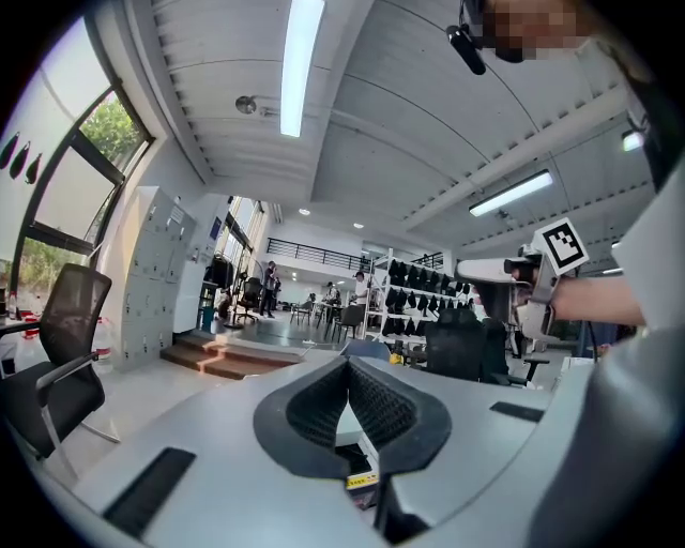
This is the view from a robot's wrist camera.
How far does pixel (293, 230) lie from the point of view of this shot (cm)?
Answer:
487.5 cm
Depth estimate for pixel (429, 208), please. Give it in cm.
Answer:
243.3 cm
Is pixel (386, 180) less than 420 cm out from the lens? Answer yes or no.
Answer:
yes
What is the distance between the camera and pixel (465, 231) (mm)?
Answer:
2980 mm
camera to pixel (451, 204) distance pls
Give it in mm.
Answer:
2101 mm
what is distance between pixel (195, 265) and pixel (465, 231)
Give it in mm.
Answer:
4994 mm
